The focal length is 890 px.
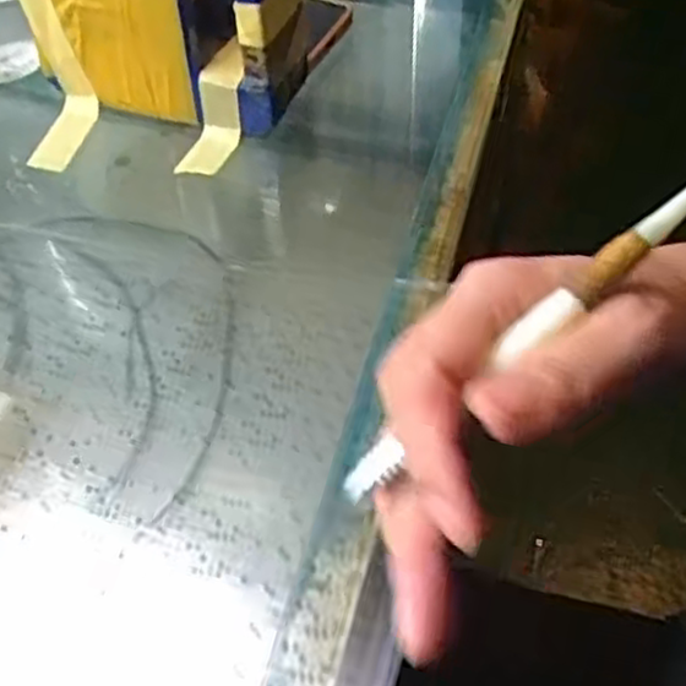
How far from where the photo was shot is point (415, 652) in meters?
0.212

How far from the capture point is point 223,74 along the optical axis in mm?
428

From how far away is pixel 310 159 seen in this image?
0.697 metres

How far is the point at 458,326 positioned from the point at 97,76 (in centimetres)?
30.2

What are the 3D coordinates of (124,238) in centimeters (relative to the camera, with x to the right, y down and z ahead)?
(-15.1, -7.5, 62.3)

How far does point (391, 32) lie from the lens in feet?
2.326

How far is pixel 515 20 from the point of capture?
53.0 centimetres

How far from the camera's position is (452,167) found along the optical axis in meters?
0.436

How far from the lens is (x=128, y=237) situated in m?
0.625

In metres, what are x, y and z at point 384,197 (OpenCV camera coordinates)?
(0.033, -0.116, 0.690)

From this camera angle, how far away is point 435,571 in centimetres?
21.7

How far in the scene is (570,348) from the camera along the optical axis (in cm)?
22.2

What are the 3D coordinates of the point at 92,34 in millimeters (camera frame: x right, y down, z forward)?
(-123, -153, 434)

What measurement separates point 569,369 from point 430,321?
3.7cm
